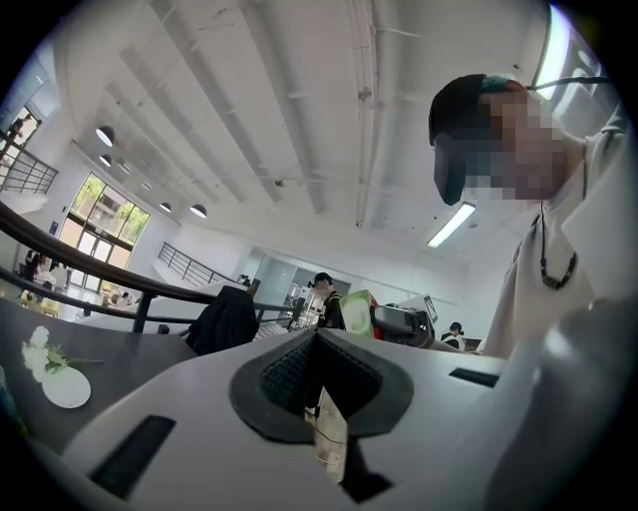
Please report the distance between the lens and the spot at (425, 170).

171.8 cm

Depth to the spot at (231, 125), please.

201.3 cm

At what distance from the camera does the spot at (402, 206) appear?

249.8 cm

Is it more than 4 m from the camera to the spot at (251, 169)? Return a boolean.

false

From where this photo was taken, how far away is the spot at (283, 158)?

258.5 cm

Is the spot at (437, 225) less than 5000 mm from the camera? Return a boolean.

true

